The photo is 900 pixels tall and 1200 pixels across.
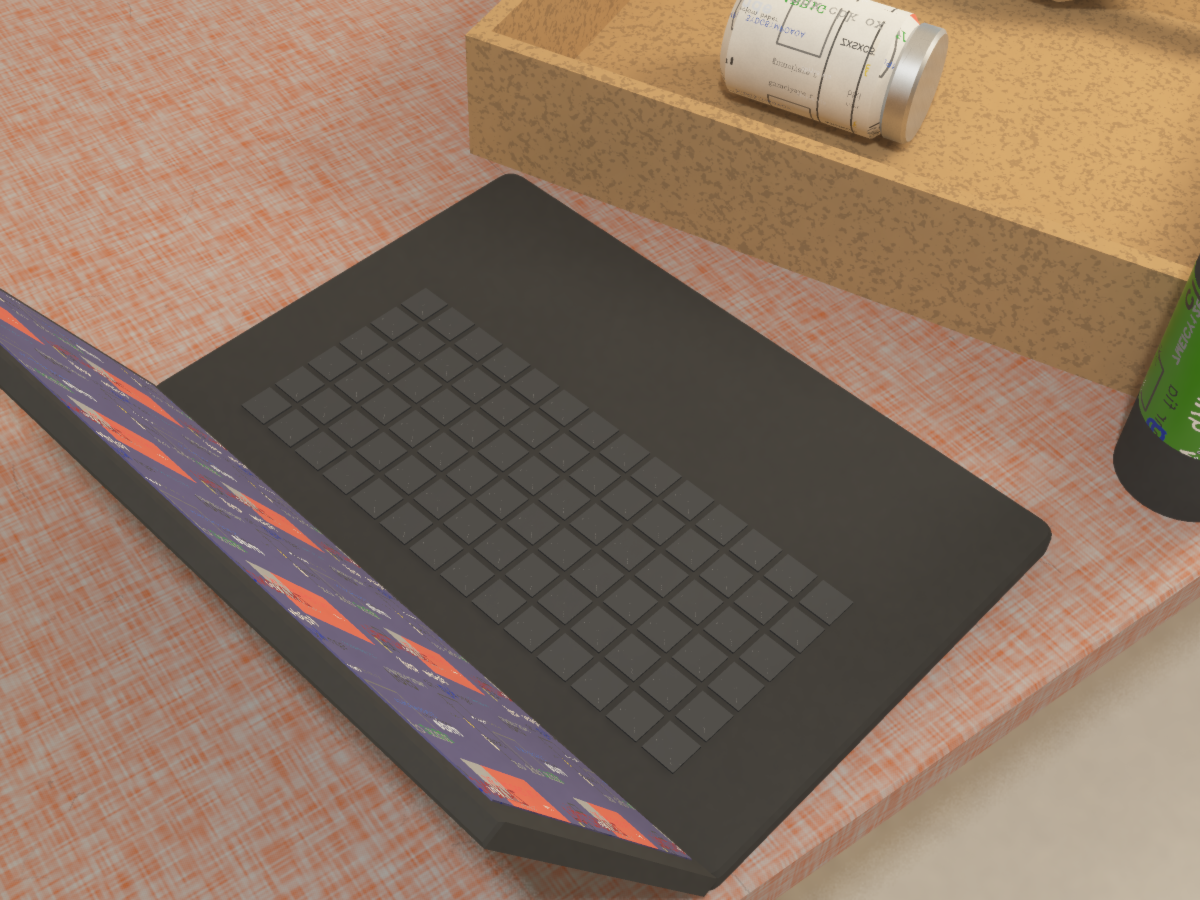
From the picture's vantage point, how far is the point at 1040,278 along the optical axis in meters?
0.71

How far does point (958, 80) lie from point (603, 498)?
0.39 m

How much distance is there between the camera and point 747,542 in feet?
2.12

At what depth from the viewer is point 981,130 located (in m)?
0.85

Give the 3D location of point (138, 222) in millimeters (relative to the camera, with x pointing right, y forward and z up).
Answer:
(-238, 785, 117)

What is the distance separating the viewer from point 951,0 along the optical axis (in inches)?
37.01

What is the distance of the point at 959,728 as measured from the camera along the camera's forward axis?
1.980 ft

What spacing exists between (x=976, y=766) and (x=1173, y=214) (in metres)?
0.65

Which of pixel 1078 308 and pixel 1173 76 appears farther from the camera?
pixel 1173 76

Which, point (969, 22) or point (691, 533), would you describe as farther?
point (969, 22)

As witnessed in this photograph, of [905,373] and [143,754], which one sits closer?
[143,754]

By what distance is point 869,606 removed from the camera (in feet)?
2.05

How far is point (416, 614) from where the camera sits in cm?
61.6

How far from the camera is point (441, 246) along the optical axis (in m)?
0.76

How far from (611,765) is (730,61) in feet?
1.38

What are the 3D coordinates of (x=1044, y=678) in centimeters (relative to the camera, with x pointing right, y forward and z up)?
(18.1, 62.0, -9.3)

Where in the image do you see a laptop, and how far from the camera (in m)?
[551,531], 0.646 m

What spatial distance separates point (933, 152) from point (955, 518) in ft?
0.88
